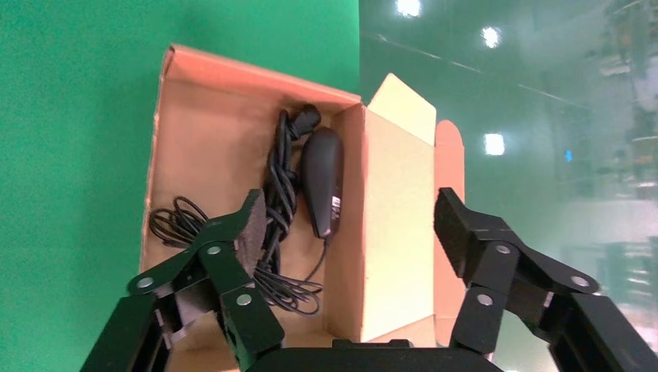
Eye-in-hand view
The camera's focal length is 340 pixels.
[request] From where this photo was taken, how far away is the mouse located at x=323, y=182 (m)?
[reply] 0.311 metres
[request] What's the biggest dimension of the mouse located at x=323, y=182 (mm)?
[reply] 103 millimetres
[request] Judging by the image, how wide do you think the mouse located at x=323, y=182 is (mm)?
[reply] 38 millimetres
